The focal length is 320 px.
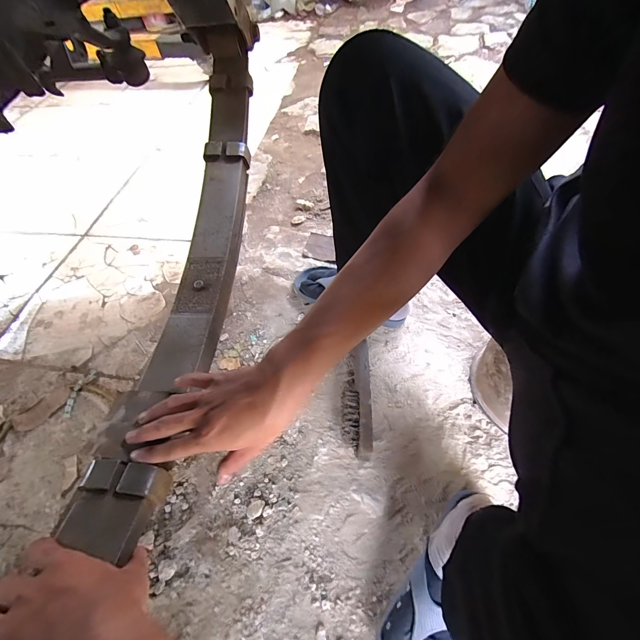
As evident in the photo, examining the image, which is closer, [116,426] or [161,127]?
[116,426]

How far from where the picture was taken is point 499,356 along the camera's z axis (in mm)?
518

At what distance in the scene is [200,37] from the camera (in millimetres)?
517

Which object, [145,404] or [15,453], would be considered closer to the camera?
[145,404]

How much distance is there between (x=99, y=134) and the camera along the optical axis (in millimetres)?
1241

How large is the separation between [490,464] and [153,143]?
179.3 centimetres

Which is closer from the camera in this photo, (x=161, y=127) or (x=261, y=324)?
(x=261, y=324)

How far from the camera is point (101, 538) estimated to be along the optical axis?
0.265 m

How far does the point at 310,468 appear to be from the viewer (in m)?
0.545

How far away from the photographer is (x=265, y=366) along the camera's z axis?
0.295 m

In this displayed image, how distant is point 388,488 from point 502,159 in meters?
0.482

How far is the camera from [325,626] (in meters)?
0.443

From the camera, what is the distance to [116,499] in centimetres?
28.8

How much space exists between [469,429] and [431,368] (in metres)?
0.128

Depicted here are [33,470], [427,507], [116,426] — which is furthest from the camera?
[33,470]

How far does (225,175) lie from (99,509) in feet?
1.570

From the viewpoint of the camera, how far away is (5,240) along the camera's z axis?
86.7 cm

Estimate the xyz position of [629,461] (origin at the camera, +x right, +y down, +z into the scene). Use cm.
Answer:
(17.8, 8.1, 18.3)

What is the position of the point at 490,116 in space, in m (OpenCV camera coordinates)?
(0.136, -0.163, 0.255)

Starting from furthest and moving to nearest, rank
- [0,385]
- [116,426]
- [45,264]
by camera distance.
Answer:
[45,264]
[0,385]
[116,426]

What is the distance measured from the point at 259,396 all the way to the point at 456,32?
6.395 feet

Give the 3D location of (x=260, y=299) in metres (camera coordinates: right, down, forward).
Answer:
(-0.135, -0.047, 0.727)

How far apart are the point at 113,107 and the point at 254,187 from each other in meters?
0.791
